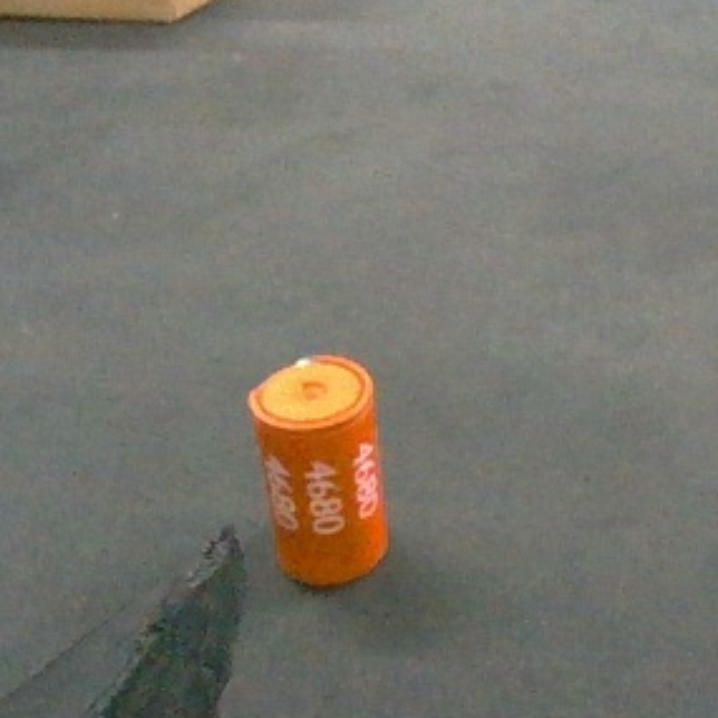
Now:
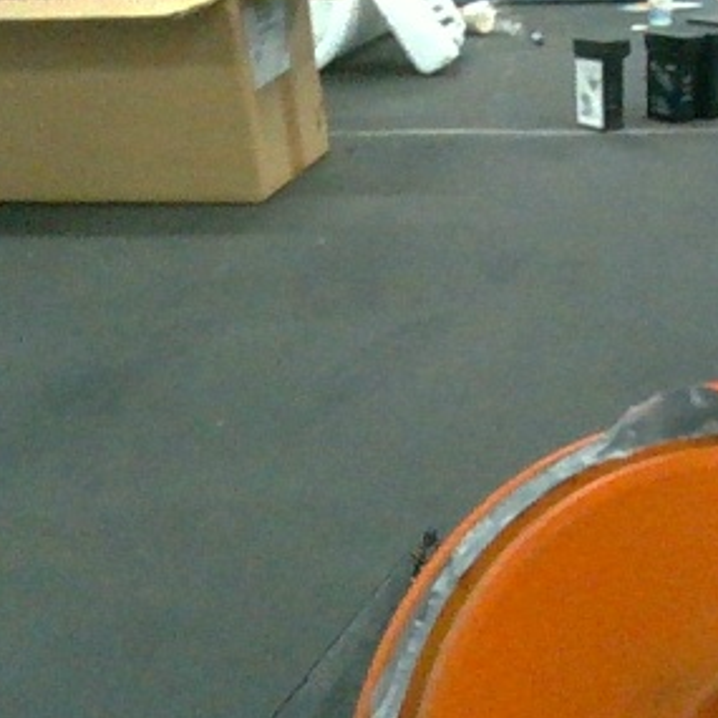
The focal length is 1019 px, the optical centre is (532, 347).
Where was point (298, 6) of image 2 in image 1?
out of view
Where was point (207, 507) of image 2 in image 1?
[96, 289]
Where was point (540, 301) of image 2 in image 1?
[462, 118]
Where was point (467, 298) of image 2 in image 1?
[386, 113]
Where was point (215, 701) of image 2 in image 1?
[92, 457]
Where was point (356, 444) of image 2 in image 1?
[259, 237]
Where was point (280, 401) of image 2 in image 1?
[181, 198]
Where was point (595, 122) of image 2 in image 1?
out of view
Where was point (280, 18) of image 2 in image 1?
out of view
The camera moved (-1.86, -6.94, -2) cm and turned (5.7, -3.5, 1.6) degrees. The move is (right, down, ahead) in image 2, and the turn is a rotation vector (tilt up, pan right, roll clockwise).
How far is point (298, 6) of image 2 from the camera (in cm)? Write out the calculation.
In image 1: out of view, so can't triangulate
Depth by eye ~ 136.4 cm
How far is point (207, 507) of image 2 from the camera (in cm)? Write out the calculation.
In image 1: (96, 289)
Lens distortion: small
With the camera's turn undone = (96, 289) rotated by (-5.7, 3.5, -1.6) degrees = (168, 402)
Disparity in y = 402 - 507 = -105 px
Pixels from centre = 402 - 347 = 55 px
Depth = (focal length * move down - pixels from centre * move ahead) / disparity = (1019 * (-6.94) - 55 * (-2)) / (-105) = (-7071.86 - (-110)) / (-105) = -6961.86 / (-105) = 66.3 cm
